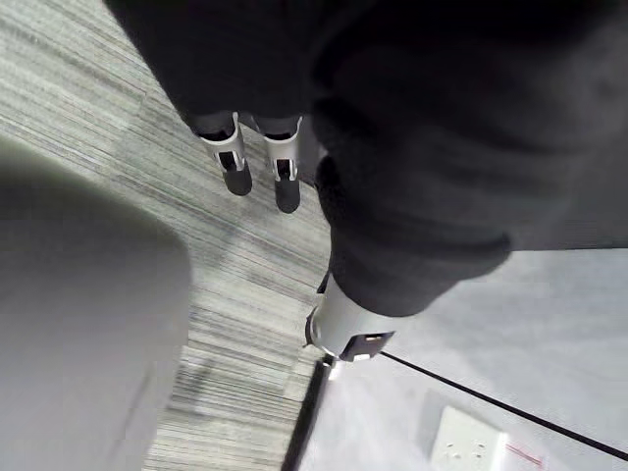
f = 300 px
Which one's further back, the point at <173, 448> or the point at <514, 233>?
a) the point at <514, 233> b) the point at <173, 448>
b) the point at <173, 448>

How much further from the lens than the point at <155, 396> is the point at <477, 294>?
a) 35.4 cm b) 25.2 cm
a) 35.4 cm

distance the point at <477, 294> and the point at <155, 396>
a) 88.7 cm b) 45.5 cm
b) 45.5 cm

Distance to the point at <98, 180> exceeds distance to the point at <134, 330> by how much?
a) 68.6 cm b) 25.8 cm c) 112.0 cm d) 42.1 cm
d) 42.1 cm

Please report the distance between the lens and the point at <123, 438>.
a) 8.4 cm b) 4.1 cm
a) 8.4 cm

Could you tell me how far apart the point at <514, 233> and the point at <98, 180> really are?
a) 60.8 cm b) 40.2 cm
a) 60.8 cm

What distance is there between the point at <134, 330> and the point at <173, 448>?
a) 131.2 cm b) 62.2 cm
b) 62.2 cm

